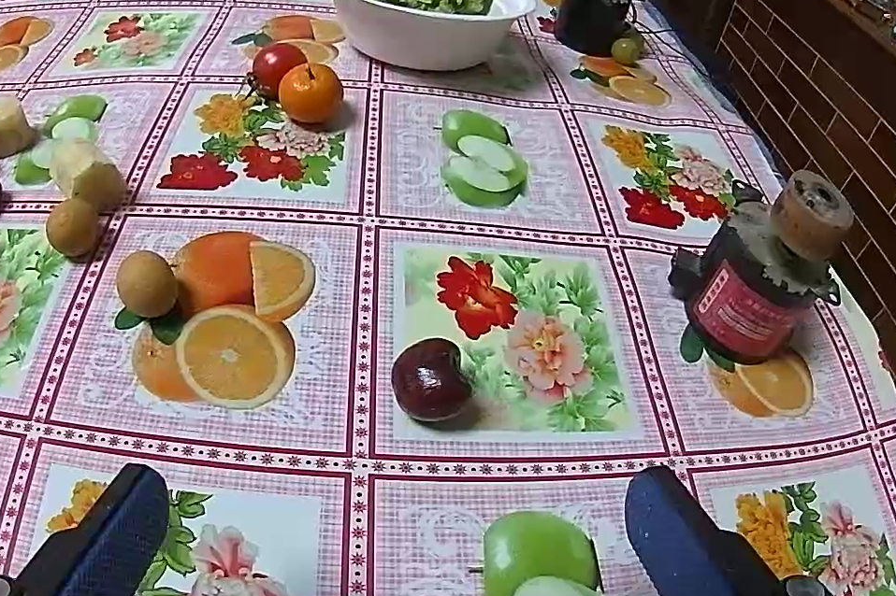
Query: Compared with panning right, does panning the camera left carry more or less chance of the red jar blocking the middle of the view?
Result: less
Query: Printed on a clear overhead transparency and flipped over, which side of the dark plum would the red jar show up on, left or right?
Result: left
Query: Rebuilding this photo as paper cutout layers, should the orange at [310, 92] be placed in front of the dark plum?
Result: no
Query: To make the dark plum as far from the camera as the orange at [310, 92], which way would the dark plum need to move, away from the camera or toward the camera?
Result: away from the camera
